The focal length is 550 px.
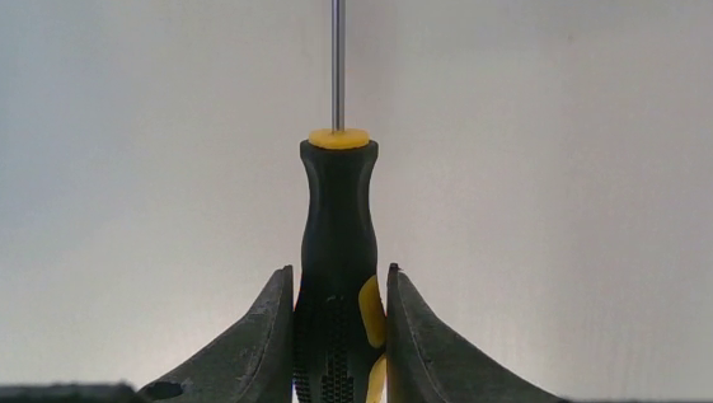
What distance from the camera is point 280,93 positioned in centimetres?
20.5

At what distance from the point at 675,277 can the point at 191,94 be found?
0.20m

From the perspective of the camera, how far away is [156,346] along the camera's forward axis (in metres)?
0.24

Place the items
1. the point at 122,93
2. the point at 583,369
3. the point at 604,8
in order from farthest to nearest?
the point at 583,369, the point at 122,93, the point at 604,8

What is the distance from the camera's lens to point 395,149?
0.683 ft

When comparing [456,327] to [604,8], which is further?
[456,327]

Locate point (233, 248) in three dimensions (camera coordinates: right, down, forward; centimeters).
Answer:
(-5.1, 2.0, 22.6)

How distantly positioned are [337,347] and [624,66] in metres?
0.14

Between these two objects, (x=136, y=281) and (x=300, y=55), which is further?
(x=136, y=281)

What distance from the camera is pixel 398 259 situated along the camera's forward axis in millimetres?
222

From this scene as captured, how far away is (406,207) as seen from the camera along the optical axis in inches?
8.47

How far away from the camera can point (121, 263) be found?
0.23 m

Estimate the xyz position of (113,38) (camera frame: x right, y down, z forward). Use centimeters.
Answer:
(-9.0, -6.0, 20.4)

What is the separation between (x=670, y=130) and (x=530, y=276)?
0.07 meters

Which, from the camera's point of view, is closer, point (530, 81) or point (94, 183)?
point (530, 81)

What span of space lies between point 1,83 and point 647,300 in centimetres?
27.0

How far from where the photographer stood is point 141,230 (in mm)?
227

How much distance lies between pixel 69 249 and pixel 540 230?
0.20 meters

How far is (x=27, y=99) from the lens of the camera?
21.3cm

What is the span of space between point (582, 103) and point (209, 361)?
166 millimetres

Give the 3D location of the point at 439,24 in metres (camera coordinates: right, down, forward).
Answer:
(0.029, -0.062, 0.194)

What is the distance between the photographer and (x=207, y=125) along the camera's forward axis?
21.1 cm

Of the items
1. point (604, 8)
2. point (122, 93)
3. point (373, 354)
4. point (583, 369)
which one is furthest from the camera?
point (583, 369)
